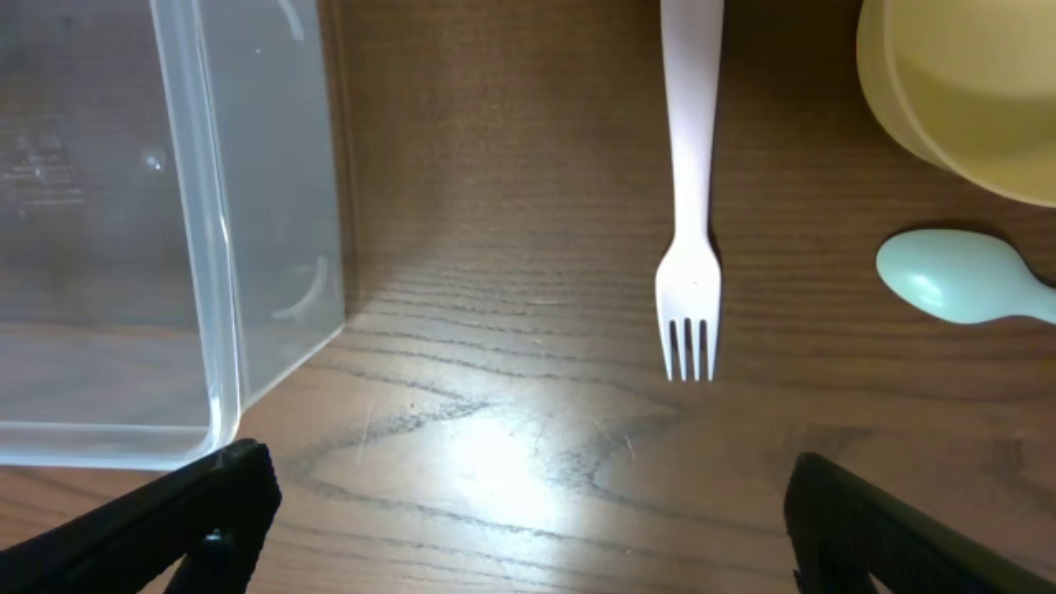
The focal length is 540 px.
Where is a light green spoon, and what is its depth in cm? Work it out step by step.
Pixel: (954, 271)
Edge pixels: (966, 231), (966, 322)
Size in the image = 322 - 231 = 91 px
Real size ≈ 3.4 cm
Distance from the camera = focal length · real size / size in the image = 540 · 3.4 / 91 = 20.2 cm
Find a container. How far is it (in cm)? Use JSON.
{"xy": [174, 302], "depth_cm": 25.4}
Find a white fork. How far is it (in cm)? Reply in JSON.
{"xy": [690, 76], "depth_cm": 19.6}
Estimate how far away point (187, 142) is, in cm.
23.5
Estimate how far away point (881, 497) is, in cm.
7.5
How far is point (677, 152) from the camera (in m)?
0.20
